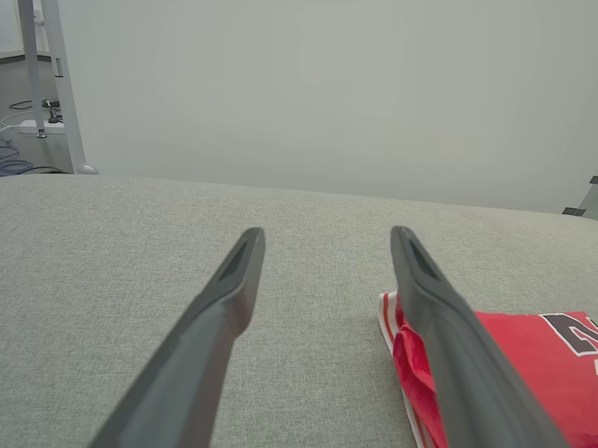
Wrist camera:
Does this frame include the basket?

No

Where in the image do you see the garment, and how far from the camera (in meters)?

x=552, y=378, 0.218 metres

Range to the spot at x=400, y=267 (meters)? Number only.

0.091

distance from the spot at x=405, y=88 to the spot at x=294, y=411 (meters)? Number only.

0.605

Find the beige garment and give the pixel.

Can't see any beige garment

